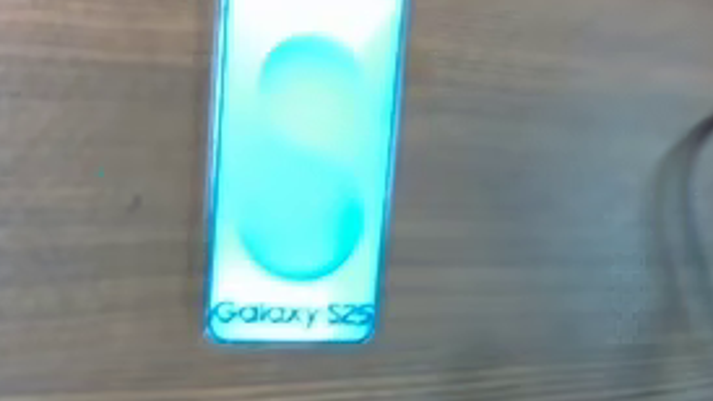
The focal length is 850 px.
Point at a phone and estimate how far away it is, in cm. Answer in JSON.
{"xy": [313, 16], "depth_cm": 31.7}
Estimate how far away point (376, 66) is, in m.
0.331
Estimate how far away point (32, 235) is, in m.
0.300
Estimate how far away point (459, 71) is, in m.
0.352
